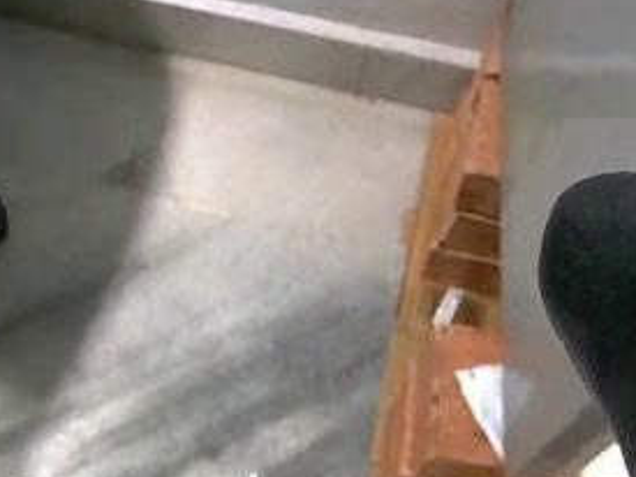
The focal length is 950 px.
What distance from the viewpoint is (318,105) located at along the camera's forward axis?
0.947m

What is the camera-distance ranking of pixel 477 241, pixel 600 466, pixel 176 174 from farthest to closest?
pixel 176 174 → pixel 477 241 → pixel 600 466

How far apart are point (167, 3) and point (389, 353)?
1.268 ft

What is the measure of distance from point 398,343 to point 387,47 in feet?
0.899

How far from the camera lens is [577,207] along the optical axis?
4.00 inches

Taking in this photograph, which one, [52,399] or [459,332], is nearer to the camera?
[459,332]

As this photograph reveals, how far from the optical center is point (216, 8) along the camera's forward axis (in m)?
0.888

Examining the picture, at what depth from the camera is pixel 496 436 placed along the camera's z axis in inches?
23.84

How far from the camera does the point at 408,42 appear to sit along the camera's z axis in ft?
2.917

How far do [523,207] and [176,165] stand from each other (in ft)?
1.274

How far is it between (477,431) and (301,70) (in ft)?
1.454

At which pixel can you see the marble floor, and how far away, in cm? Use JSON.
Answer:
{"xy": [146, 295], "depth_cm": 85.2}

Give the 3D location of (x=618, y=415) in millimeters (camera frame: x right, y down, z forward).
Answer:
(28, 16, 95)

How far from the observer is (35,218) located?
2.850 ft

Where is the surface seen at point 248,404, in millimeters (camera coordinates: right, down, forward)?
(-61, 141, 823)

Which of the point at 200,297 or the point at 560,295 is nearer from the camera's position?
the point at 560,295

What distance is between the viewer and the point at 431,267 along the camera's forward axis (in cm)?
80.2

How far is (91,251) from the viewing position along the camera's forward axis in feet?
2.832
